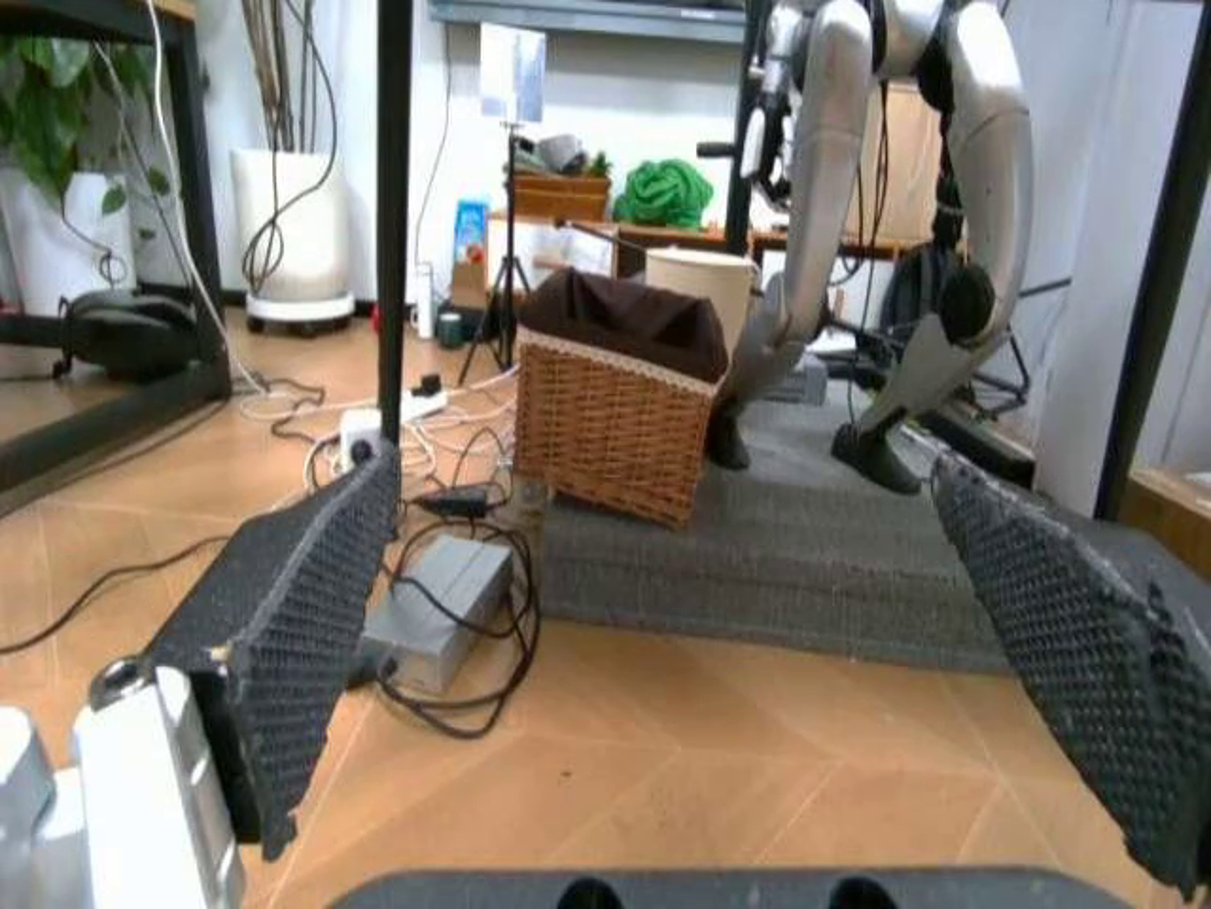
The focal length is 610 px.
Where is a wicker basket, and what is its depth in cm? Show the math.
Pixel: (612, 425)
Edge pixels: (519, 405), (701, 456)
Size in pixels = √((701 − 519)² + (456 − 405)²) = 189 px
True size ≈ 28.8 cm
Depth = focal length × true size ÷ size in pixels = 610 × 28.8 ÷ 189 = 93.0 cm
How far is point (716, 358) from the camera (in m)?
0.919
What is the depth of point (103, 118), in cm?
227.6
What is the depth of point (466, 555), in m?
0.994
